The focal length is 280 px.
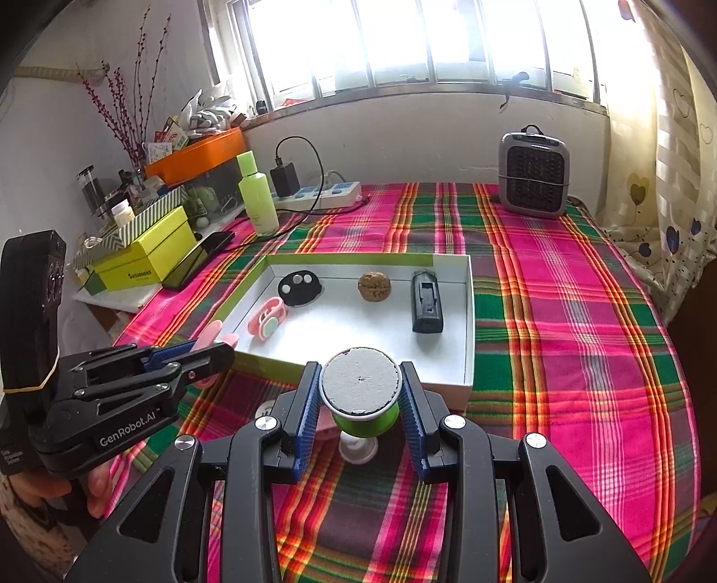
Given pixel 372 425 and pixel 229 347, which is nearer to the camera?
pixel 372 425

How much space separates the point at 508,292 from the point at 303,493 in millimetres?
258

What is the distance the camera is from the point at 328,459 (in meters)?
0.169

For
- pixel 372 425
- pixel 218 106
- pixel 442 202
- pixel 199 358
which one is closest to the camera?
pixel 372 425

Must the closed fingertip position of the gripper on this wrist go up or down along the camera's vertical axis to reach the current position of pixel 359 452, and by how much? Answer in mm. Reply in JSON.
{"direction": "down", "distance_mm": 59}

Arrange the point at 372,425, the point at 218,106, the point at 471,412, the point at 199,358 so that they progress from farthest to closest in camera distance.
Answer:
the point at 218,106 > the point at 471,412 > the point at 199,358 > the point at 372,425

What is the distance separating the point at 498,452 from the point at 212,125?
71.9 cm

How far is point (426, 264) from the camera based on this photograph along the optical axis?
0.893 ft

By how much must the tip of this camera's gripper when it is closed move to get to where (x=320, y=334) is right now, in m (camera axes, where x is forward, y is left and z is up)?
(0.130, 0.035, 0.005)

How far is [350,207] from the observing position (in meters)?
0.486

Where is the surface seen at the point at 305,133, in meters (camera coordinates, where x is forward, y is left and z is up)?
(0.597, 0.128, 0.423)

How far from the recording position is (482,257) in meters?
0.304

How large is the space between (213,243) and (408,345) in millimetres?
415

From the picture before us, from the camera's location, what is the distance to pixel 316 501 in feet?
0.477

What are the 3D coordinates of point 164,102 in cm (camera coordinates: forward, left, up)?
(54.5, 61.7, 63.8)

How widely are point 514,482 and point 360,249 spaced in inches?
13.03

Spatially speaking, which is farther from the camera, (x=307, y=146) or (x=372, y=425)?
(x=307, y=146)

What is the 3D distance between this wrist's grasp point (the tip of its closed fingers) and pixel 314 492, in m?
0.098

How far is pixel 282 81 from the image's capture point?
0.584m

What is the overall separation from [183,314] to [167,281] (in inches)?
5.14

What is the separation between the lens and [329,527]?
130mm

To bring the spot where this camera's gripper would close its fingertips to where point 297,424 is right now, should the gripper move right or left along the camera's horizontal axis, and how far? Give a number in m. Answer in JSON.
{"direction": "left", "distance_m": 0.020}

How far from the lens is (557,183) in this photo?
303 millimetres

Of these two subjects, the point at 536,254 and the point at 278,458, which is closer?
the point at 278,458

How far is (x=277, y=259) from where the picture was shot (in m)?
0.328

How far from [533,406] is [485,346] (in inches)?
2.65

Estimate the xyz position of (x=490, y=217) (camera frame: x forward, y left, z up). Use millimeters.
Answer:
(377, -207, 129)
